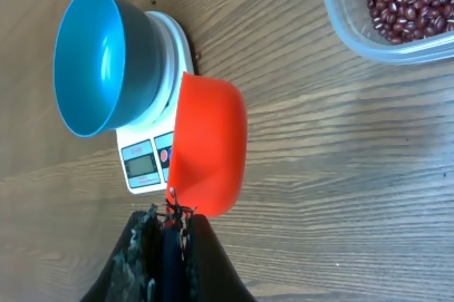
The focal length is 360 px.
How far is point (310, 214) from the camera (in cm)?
30.7
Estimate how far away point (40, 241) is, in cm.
72.2
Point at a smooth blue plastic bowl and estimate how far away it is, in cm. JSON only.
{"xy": [108, 52], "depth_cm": 47.5}
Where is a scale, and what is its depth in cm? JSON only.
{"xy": [145, 138], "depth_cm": 44.7}
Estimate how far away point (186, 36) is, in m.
0.431
